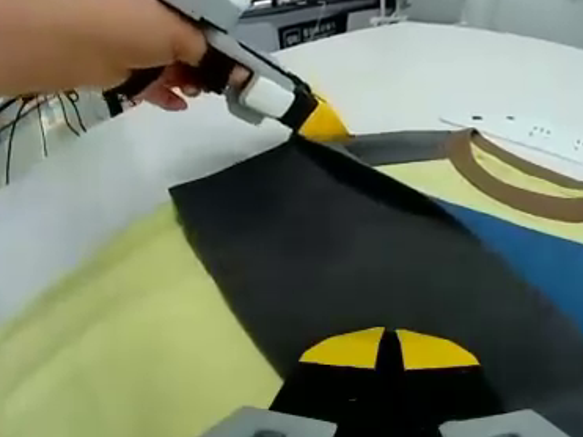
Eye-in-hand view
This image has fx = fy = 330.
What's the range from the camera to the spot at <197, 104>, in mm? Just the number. 420
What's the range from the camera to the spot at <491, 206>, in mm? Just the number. 160
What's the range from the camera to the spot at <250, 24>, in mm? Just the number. 1877
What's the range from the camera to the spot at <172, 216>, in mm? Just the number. 213
